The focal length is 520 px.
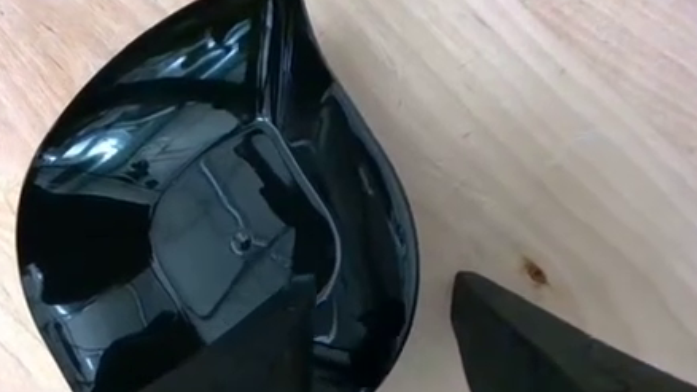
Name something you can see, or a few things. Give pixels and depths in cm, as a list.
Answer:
- glossy black teardrop-shaped mini plate [202, 219]: 10.1 cm

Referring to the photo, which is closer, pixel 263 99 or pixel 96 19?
pixel 263 99

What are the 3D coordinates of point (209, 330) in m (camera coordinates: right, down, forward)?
(-0.028, 0.027, 0.101)

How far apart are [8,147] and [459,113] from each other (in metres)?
0.13

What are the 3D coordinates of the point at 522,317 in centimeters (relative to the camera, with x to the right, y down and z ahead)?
(2.7, 1.9, 8.1)

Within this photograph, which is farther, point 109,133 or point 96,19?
point 96,19

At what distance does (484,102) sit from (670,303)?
0.05 metres

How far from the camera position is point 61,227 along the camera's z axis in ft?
0.35

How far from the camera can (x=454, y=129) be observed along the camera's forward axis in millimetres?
111

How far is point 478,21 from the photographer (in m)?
0.11

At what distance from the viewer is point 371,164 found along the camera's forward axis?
0.311ft

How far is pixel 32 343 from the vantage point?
14.9 centimetres

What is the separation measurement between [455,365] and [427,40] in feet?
0.23

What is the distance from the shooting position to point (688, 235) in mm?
100

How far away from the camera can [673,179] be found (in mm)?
100

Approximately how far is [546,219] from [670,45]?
3.9cm

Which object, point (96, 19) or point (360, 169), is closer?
point (360, 169)

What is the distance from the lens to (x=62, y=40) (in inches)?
5.46
